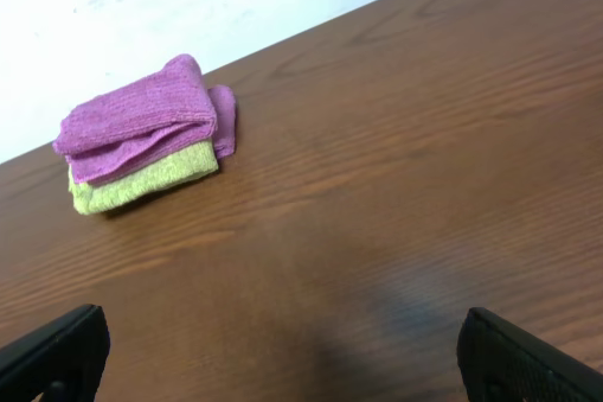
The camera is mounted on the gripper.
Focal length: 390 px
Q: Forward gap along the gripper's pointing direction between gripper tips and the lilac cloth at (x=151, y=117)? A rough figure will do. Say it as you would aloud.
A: twenty-eight centimetres
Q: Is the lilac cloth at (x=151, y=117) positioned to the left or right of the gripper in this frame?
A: left
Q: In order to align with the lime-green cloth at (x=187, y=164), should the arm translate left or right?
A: left
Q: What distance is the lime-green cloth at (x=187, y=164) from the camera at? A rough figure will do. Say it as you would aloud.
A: thirty-seven centimetres
